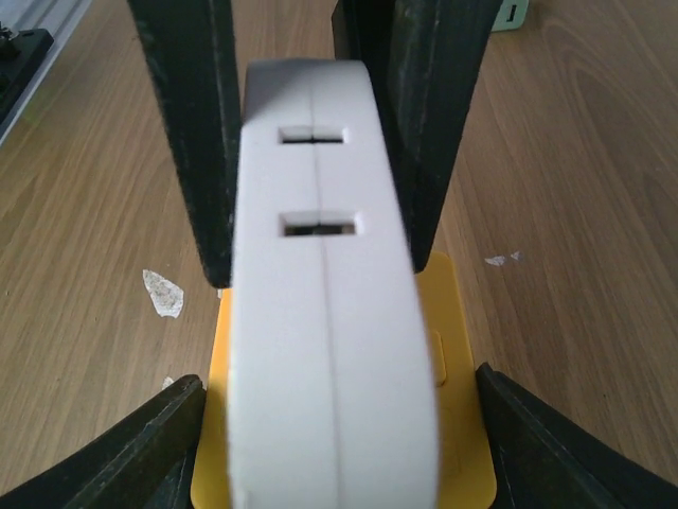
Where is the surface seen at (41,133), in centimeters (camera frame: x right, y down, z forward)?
(-21.9, -9.0, 30.0)

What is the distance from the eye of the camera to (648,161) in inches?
8.85

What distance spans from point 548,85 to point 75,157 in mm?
320

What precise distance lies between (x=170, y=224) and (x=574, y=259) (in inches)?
8.42

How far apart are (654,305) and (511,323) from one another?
0.06m

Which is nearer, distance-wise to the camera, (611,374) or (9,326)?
(611,374)

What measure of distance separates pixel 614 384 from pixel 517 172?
0.391 feet

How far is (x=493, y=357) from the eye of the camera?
0.17 metres

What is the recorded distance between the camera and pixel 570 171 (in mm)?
227

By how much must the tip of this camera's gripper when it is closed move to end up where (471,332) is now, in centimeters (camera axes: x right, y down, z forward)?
(5.7, 0.1, 8.6)

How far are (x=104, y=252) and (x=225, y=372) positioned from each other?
0.17 meters

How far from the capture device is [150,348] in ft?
0.64

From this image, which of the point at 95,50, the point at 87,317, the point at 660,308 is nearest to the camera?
the point at 660,308

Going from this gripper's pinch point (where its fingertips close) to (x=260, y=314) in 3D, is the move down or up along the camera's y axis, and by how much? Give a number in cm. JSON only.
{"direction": "up", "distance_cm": 2.7}

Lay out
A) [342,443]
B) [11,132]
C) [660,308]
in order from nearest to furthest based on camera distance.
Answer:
[342,443]
[660,308]
[11,132]

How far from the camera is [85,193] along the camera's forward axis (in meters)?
0.26

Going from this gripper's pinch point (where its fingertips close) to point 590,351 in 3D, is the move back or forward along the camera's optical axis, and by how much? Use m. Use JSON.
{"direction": "forward", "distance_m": 0.076}

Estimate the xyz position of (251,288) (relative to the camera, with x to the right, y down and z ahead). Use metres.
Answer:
(-0.009, 0.003, 0.042)

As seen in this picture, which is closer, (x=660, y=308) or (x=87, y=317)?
(x=660, y=308)

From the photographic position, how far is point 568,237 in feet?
0.67

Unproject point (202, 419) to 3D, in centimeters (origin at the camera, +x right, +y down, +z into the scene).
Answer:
(-3.0, 3.5, 8.9)

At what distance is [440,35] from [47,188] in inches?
11.62

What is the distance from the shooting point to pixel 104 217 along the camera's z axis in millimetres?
245

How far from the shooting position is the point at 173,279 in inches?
8.45

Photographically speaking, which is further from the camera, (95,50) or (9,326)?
(95,50)

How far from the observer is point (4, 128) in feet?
1.01

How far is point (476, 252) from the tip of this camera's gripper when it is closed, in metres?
0.13
